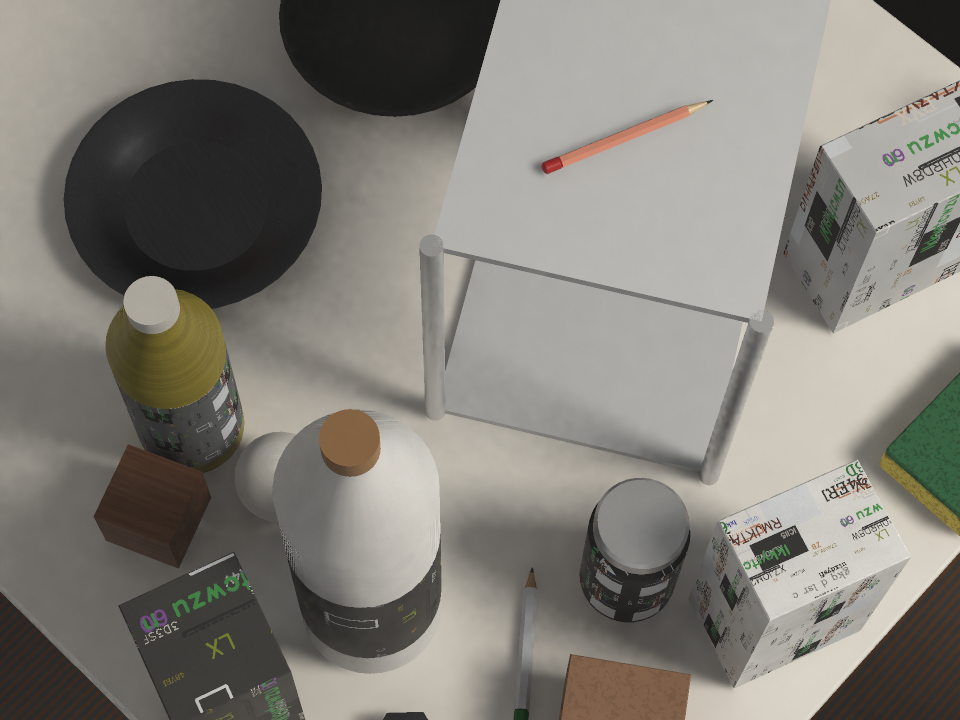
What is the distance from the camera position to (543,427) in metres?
1.391

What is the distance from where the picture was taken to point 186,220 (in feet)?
4.740

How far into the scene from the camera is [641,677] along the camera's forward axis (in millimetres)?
1277

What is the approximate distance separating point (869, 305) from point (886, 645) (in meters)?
0.773

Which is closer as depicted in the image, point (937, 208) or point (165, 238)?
point (937, 208)

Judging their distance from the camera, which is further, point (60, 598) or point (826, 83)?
point (826, 83)

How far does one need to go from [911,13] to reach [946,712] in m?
0.687

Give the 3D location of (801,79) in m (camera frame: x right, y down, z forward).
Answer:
(0.179, -0.156, 1.203)

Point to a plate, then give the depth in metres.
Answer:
(193, 191), 1.453 metres

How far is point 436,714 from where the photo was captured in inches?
52.24

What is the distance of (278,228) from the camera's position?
1.438 meters

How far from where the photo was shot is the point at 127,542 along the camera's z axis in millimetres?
1347

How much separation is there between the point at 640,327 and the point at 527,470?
0.123 m

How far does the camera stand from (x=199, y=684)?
3.746 feet

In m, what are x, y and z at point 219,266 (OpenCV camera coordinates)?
(-0.173, -0.062, 1.432)

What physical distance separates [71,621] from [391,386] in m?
0.253

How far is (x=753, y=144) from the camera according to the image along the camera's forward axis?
1188 millimetres

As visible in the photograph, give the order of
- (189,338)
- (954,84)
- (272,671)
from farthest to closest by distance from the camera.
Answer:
(954,84) → (189,338) → (272,671)
